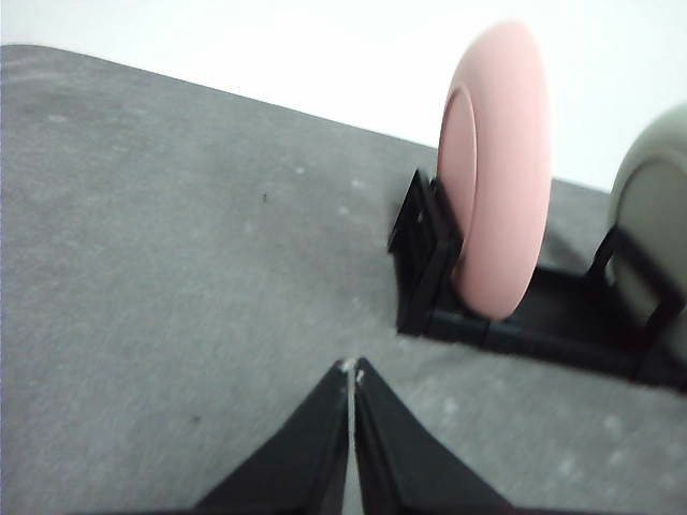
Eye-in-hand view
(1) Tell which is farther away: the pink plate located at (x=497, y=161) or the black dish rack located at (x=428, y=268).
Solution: black dish rack
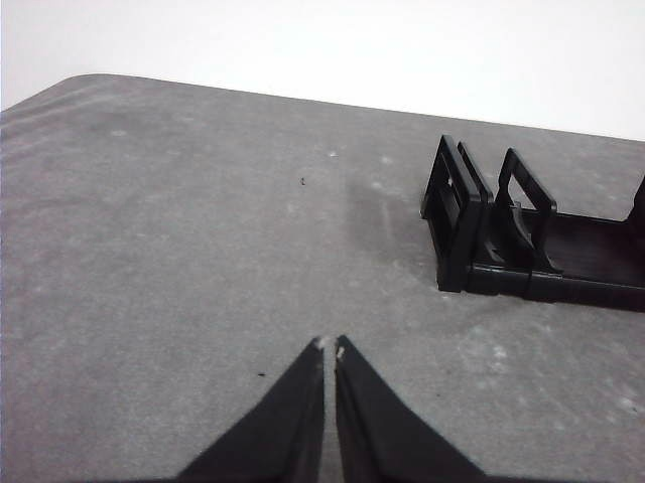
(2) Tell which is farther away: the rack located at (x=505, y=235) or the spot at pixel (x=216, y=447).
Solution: rack located at (x=505, y=235)
